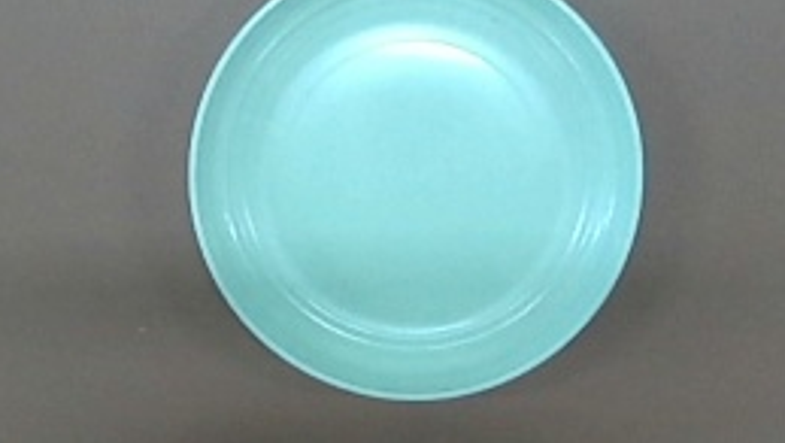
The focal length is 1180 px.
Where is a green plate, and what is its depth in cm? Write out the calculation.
Position in the image: (416, 153)
Edge pixels: (189, 174), (641, 174)
Apparent size = 641 - 189 = 452 px
Physical size: about 19.7 cm
Depth = focal length * physical size / apparent size = 1180 * 19.7 / 452 = 51.4 cm
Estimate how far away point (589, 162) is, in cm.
52.0
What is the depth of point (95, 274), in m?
0.546
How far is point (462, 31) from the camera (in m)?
0.517
